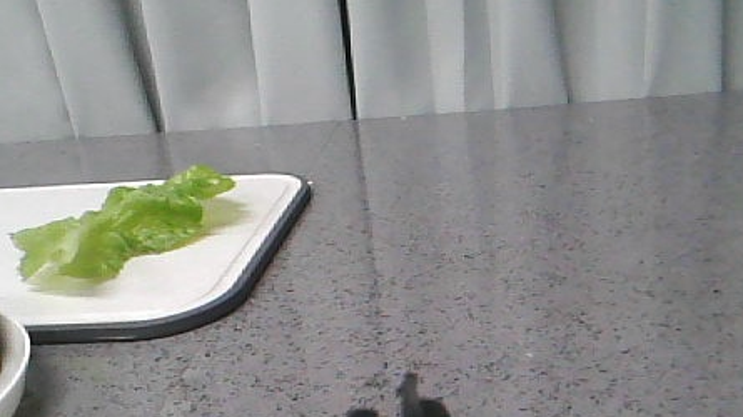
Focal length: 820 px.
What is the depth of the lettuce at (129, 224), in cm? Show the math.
True span ≈ 13.5 cm
Edges: (21, 274), (230, 179)
Apparent span = √((230 - 21)² + (274 - 179)²) = 230 px
Depth = focal length · true span / apparent span = 820 · 13.5 / 230 = 48.1 cm
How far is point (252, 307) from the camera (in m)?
0.411
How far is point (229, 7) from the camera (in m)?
0.777
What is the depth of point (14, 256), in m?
0.498
